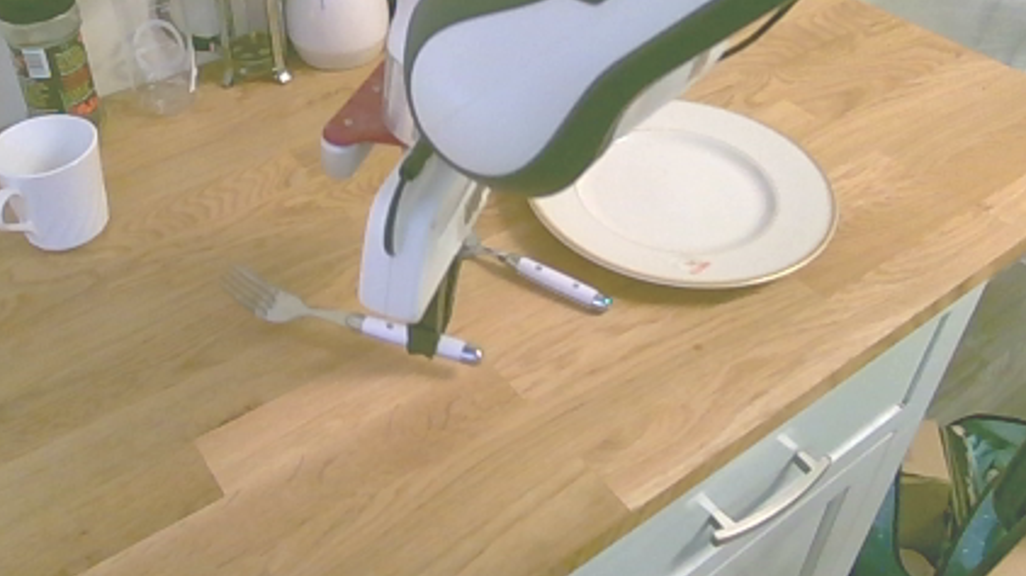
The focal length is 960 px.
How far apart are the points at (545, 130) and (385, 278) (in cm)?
17.3
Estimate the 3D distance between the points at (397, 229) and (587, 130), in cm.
15.5
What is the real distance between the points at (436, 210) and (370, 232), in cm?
3.6
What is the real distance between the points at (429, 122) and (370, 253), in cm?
13.0
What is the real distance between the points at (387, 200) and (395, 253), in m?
0.035
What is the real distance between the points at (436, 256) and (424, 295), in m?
0.022
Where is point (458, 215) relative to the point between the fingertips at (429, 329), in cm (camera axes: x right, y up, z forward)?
1.6, 8.3, -10.1
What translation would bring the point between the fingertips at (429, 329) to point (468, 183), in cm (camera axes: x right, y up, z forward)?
2.2, 10.1, -8.6
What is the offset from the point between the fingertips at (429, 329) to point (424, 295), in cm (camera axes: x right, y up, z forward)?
-0.4, 4.1, -13.2
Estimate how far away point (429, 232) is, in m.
0.496
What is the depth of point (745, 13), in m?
0.319
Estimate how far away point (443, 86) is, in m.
0.381
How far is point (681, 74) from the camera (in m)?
0.421
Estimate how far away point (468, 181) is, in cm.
56.7
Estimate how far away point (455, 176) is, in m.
0.522
